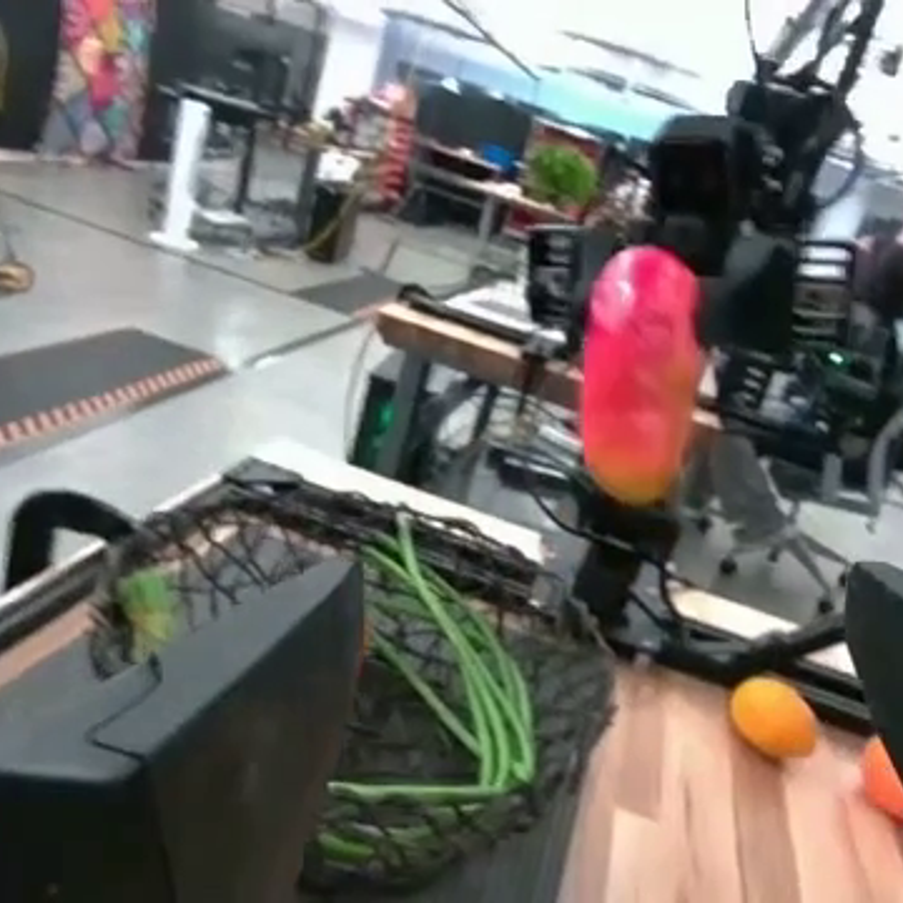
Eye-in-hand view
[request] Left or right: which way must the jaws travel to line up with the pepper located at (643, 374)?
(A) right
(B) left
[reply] A
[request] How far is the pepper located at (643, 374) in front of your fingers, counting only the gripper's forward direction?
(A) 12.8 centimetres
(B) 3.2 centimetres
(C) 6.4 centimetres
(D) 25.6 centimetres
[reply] D
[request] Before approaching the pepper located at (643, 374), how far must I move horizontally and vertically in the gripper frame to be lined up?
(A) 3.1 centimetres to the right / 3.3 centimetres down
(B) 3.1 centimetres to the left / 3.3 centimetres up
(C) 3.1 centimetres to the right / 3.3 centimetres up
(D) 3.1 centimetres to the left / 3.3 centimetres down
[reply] A
